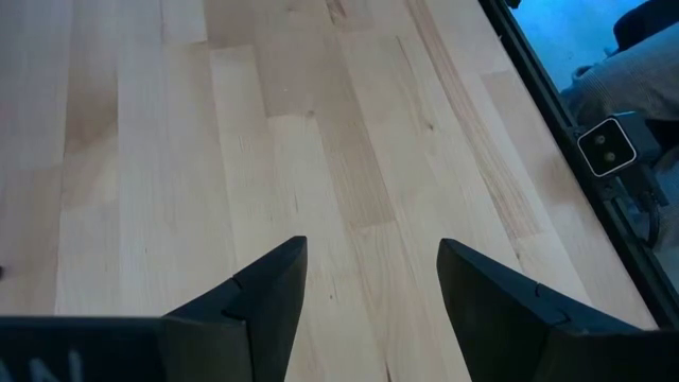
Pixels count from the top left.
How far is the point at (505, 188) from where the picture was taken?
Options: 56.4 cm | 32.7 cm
32.7 cm
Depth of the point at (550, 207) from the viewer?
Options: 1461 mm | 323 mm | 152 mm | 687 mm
323 mm
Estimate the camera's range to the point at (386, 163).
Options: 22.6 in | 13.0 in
13.0 in
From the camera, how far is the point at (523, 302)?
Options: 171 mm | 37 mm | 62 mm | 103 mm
62 mm
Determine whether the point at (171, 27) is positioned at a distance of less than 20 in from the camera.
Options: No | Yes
Yes
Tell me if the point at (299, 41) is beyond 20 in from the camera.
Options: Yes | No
No
